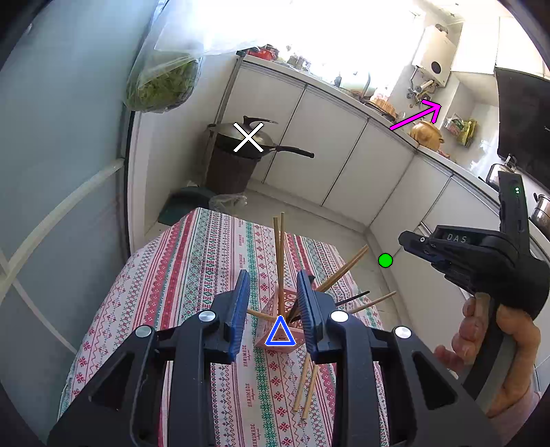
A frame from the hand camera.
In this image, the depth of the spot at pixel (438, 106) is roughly 1173 mm.
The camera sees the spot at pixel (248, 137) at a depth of 858 mm.
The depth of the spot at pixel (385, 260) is 1146 mm.
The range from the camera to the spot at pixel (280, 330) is 269 mm.
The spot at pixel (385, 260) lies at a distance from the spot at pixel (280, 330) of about 1097 mm.
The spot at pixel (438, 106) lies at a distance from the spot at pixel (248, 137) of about 1656 mm.
